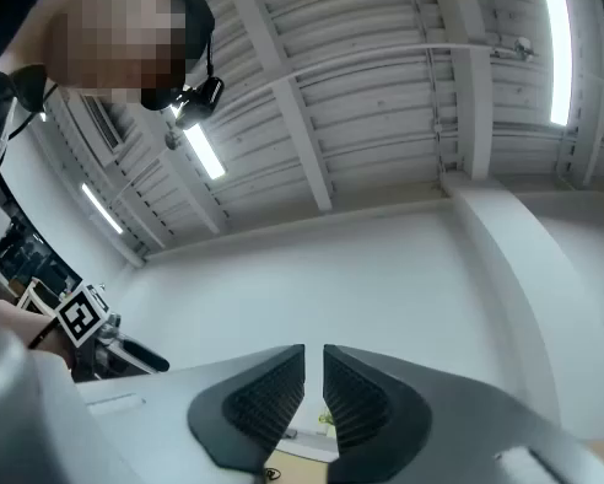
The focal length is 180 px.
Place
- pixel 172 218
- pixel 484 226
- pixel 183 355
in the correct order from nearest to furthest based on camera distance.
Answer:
pixel 484 226, pixel 183 355, pixel 172 218

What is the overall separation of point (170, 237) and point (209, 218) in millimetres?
1533

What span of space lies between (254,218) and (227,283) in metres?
0.908

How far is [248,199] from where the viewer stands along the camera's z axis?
7.430 feet

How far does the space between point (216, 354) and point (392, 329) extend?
138.5 cm

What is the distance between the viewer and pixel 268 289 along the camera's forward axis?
1.598 metres

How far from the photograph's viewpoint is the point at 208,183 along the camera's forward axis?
221.4cm

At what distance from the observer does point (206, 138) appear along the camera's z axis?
52.26 inches

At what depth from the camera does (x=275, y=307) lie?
1.433 meters

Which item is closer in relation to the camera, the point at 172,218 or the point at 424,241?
the point at 424,241

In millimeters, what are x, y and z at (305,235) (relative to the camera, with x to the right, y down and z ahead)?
(31, -71, 1921)

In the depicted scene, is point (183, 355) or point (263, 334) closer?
point (263, 334)

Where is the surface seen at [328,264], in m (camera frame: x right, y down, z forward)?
(0.220, 0.190, 1.528)

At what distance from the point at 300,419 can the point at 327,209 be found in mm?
1717

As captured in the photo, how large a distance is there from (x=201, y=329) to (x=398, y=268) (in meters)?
1.841

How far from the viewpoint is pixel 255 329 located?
1.355 metres

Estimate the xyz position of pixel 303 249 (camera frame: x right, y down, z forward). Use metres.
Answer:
(0.017, 0.076, 1.768)

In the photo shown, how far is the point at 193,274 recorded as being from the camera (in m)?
2.295

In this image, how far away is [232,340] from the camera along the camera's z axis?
1.371m

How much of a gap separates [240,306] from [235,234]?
1013 millimetres

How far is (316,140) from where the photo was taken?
1.608 meters

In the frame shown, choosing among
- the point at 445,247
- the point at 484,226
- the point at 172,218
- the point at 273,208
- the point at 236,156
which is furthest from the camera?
the point at 172,218
